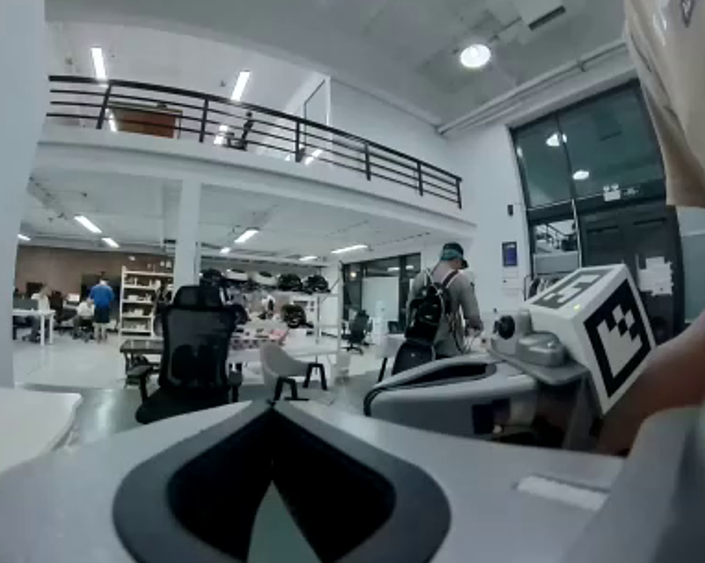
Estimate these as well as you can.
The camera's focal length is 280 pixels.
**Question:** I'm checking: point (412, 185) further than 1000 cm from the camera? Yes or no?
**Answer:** no

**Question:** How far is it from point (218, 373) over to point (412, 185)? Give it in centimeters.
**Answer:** I'd say 481.7 cm.

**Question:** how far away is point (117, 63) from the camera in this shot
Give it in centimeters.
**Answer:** 264.9 cm or so.

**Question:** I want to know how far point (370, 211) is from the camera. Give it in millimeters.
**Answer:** That's 4571 mm.

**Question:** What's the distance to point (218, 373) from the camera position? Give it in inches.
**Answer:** Close to 66.2 in.

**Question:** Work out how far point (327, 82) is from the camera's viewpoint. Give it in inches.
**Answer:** I'd say 169.9 in.

